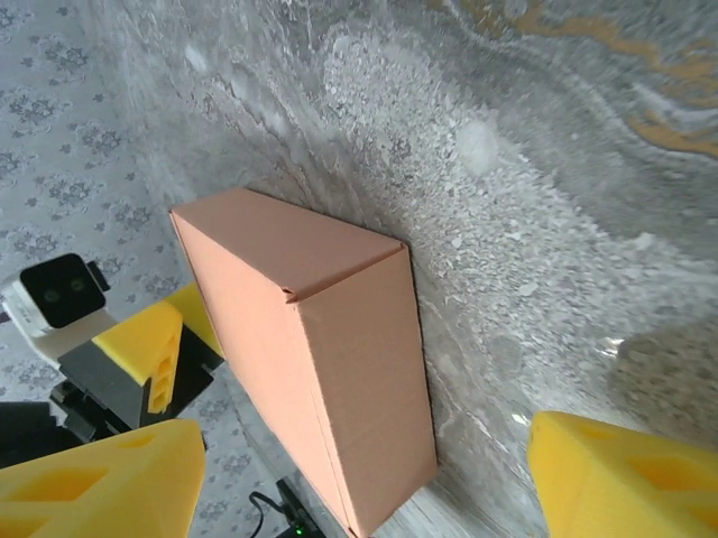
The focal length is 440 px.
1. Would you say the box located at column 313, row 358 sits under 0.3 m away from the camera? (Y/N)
Y
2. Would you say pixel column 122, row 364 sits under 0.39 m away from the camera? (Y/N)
Y
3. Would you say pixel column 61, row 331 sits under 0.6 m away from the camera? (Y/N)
Y
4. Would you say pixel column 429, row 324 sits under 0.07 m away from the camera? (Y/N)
N
